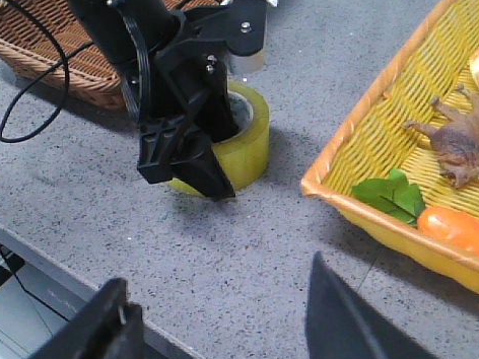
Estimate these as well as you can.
Query: Lateral offset, tool tip to the tape at (242, 154)?
Result: 2.1 cm right
Query: Distance, please: fingertips to the carrot.
Result: 28.1 cm
Query: In gripper-forward terms, how far away is the small brown toy animal from the tips?
Result: 29.6 cm
